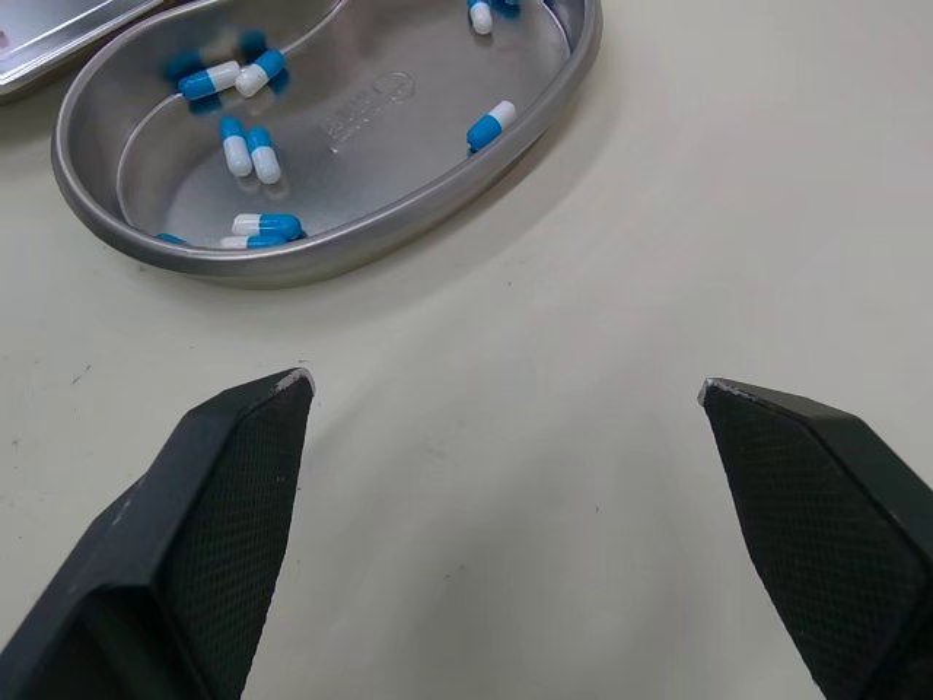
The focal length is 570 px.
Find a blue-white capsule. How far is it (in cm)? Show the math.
Location: (209, 80)
Endpoints: (180, 91), (240, 71)
Size in pixels = √((240 - 180)² + (91 - 71)²) = 63 px
True size ≈ 2.1 cm
Depth = focal length · true size / size in pixels = 570 · 2.1 / 63 = 19.0 cm
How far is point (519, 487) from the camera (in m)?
0.136
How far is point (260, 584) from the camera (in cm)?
7.5
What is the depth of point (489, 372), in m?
0.150
